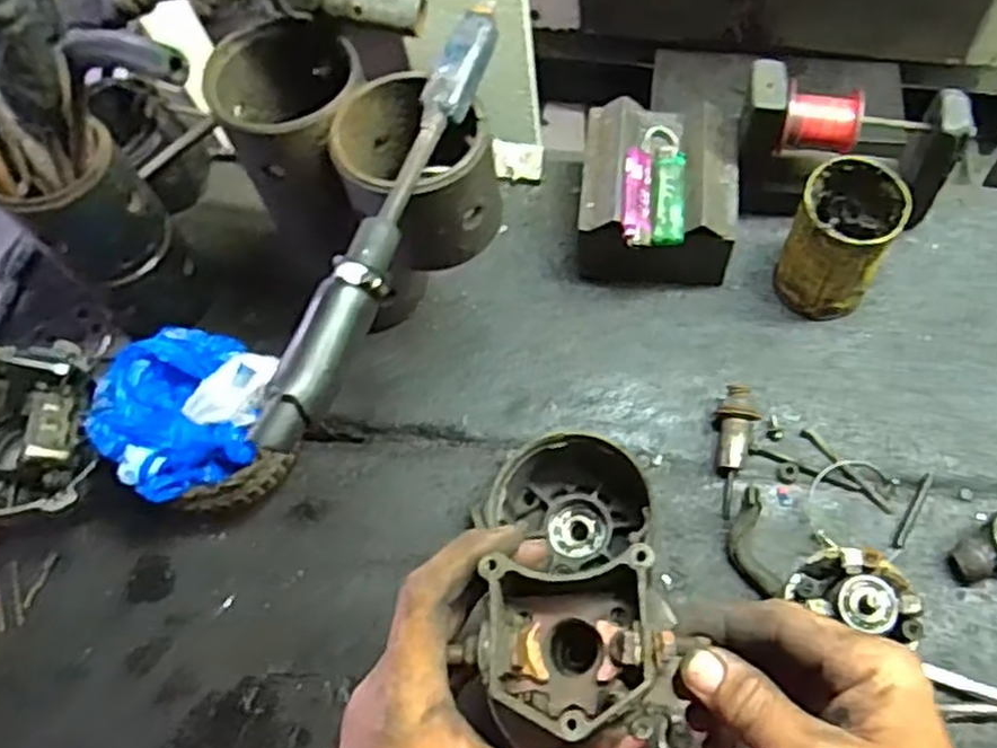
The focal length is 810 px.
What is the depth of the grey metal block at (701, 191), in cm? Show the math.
Endpoints: (629, 97), (629, 285)
True size ≈ 15.2 cm
Size in pixels = 285 − 97 = 188 px
Distance = focal length × true size / size in pixels = 810 × 15.2 / 188 = 65.5 cm
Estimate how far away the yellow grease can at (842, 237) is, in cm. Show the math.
Endpoints: (872, 158), (812, 320)
True size ≈ 13.4 cm
Size in pixels = √((872 − 812)² + (320 − 158)²) = 173 px
Distance = focal length × true size / size in pixels = 810 × 13.4 / 173 = 62.7 cm
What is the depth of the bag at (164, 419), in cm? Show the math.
Endpoints: (98, 455), (291, 456)
True size ≈ 13.1 cm
Size in pixels = √((291 − 98)² + (456 − 455)²) = 193 px
Distance = focal length × true size / size in pixels = 810 × 13.1 / 193 = 55.0 cm
